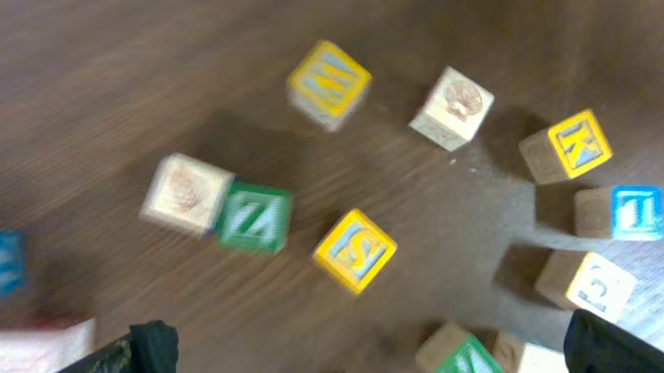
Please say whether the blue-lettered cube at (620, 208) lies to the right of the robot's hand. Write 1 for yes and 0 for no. 1
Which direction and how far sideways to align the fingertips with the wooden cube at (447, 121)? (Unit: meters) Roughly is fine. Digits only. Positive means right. +0.05
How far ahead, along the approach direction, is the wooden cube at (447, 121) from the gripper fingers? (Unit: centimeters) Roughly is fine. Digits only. 14
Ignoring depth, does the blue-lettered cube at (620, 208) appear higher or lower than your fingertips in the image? higher
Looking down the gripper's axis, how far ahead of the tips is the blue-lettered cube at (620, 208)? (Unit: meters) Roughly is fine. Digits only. 0.12
